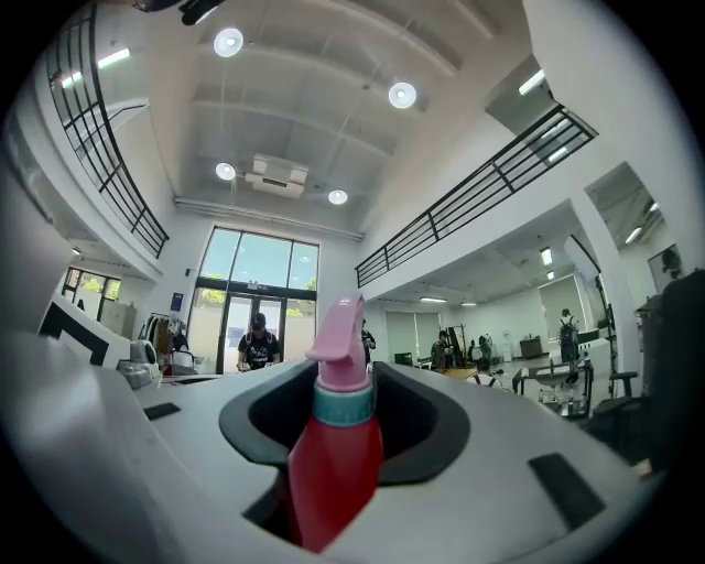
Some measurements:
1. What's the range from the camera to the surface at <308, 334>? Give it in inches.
Looks like 172.9 inches.
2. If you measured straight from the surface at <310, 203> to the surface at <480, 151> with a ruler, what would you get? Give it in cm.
Somewhere around 486.6 centimetres.
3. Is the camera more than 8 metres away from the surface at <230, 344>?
No
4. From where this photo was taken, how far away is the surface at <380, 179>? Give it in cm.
Estimated at 441.5 centimetres.
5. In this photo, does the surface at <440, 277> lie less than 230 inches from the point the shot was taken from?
Yes
